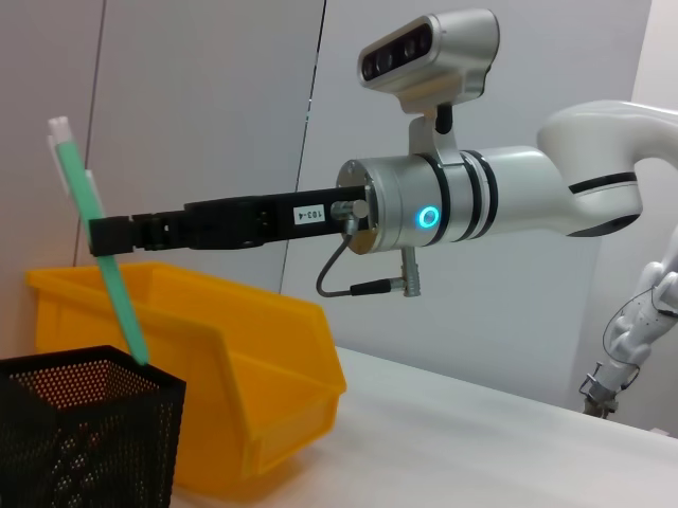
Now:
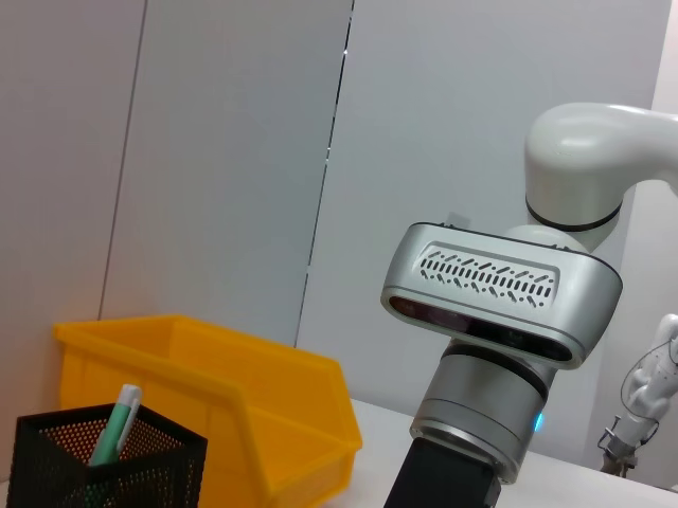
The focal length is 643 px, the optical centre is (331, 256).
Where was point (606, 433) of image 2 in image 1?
[588, 379]
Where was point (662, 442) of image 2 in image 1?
[643, 391]
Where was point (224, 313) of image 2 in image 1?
[205, 261]
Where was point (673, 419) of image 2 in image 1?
[653, 365]
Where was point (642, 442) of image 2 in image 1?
[623, 387]
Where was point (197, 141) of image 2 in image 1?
[172, 79]
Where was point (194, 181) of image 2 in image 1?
[170, 122]
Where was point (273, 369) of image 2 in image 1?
[256, 315]
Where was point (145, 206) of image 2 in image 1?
[119, 148]
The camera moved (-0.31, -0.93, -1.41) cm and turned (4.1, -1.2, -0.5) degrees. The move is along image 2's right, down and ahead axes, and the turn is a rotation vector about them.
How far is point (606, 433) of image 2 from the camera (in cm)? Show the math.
Same point in image 1: (588, 379)
Lens distortion: small
Corrected for the turn = (588, 379) rotated by (-4.1, 1.2, 0.5) degrees = (607, 431)
Disparity in y = 431 - 433 = -2 px, too small to triangulate
Depth by eye: about 194.6 cm
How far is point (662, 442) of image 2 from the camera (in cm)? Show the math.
Same point in image 1: (643, 391)
Lens distortion: small
Corrected for the turn = (643, 391) rotated by (-4.1, 1.2, 0.5) degrees = (664, 444)
Disparity in x = 664 - 662 = 2 px, too small to triangulate
Depth by eye: about 217.1 cm
